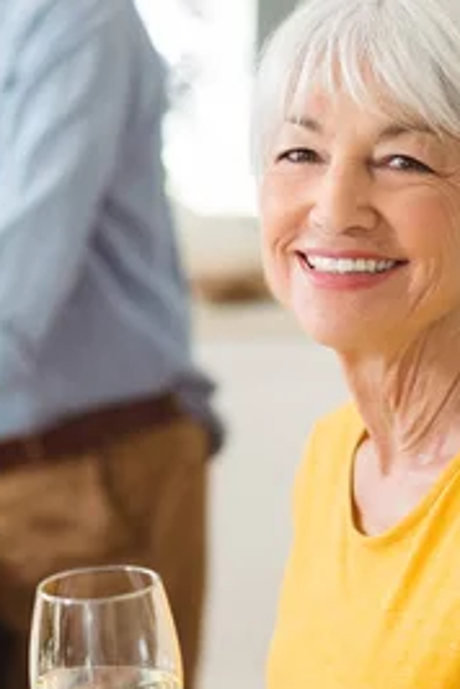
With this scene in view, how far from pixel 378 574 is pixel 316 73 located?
0.32 m

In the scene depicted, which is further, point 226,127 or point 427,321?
point 226,127

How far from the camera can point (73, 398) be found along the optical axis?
6.52 feet

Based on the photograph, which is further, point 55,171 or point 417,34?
point 55,171

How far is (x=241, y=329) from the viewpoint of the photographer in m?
3.37

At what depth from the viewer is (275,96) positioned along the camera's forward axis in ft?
3.84

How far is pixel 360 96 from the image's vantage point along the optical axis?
1.11 meters

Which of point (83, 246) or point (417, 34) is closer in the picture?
point (417, 34)

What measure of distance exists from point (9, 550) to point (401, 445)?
2.94ft

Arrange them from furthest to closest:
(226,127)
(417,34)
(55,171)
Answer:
1. (226,127)
2. (55,171)
3. (417,34)

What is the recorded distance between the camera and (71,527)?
200cm

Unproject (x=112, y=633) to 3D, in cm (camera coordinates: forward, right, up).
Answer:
(102, -7, -17)

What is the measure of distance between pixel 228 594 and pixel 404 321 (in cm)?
230

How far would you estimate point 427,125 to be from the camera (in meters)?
1.11

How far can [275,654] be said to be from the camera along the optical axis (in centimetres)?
126

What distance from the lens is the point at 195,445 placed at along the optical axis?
6.89 feet

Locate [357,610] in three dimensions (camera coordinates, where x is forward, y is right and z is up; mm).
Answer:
(1153, 82, -172)

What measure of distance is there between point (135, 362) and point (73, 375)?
0.08 metres

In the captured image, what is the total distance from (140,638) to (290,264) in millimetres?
282

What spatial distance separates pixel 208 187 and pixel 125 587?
2909mm

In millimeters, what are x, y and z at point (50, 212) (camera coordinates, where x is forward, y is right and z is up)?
(1820, -185, 136)

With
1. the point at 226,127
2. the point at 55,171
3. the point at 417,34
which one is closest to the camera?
the point at 417,34

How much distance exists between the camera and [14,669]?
6.84 ft
